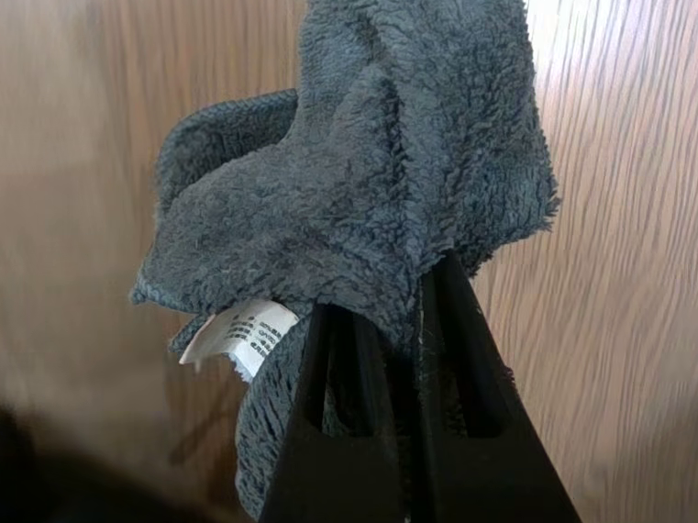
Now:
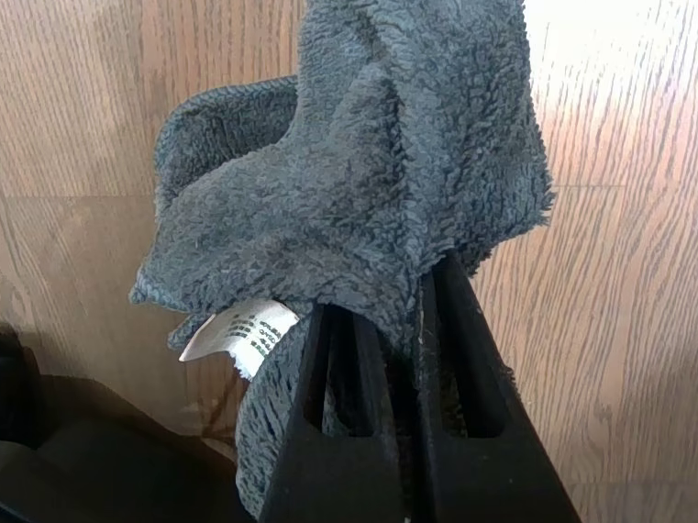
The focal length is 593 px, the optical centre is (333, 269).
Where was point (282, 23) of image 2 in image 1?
hidden
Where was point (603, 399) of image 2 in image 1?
[599, 459]
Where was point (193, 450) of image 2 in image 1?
out of view
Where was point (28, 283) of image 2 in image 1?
[22, 365]
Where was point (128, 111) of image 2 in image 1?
[117, 199]
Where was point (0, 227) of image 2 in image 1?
out of view
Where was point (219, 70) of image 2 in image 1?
hidden
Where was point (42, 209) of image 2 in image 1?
[34, 294]
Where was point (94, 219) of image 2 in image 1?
[86, 302]
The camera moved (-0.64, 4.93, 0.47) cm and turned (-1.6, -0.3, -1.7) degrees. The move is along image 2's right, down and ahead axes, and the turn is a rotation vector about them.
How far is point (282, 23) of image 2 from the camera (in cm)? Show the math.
Match in image 1: hidden, so can't triangulate
Depth: about 42.6 cm
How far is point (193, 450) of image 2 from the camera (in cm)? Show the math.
Match in image 1: out of view, so can't triangulate
Depth: about 58.3 cm
